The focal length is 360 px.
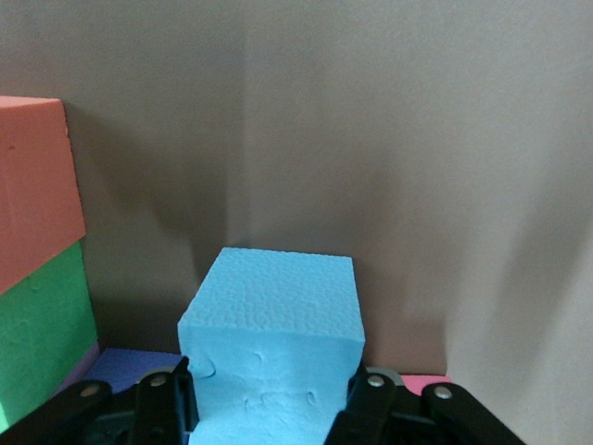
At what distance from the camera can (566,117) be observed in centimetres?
13.8

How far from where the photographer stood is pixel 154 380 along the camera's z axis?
0.115 metres

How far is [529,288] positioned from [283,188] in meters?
0.125

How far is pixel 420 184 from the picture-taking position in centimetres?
15.0

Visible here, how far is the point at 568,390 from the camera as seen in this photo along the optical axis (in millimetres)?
191

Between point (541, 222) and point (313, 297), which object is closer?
point (313, 297)

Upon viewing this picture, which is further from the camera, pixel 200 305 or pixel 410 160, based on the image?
pixel 410 160

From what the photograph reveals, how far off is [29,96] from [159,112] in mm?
52

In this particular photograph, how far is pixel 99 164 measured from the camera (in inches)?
5.96

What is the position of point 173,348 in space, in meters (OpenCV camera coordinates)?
(-0.066, 0.064, 0.188)

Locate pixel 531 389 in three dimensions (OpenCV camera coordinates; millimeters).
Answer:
(125, 88, 192)

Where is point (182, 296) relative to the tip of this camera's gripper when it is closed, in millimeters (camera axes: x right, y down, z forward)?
(-47, -28, 11)

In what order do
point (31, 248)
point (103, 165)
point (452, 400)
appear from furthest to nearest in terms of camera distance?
point (103, 165), point (31, 248), point (452, 400)

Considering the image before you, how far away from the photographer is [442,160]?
14.6cm

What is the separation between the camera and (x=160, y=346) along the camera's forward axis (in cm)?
18.8

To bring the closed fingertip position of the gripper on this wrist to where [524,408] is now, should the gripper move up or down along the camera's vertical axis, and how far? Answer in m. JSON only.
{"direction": "down", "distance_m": 0.039}

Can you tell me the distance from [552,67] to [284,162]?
0.106 meters

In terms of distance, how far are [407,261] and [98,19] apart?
0.157 m

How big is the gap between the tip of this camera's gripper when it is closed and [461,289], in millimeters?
93

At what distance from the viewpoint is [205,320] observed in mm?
115

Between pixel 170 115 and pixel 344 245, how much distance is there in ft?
0.298

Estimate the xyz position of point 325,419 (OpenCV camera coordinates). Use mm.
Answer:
(9, 66, 122)

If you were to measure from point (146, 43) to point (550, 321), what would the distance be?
21.8 centimetres

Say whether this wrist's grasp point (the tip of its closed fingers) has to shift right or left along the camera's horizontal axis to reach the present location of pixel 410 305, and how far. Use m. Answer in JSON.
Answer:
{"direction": "right", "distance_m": 0.064}

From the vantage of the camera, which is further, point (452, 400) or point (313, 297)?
point (313, 297)

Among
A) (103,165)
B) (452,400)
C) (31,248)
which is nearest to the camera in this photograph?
(452,400)

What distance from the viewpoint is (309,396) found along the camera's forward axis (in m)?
0.120
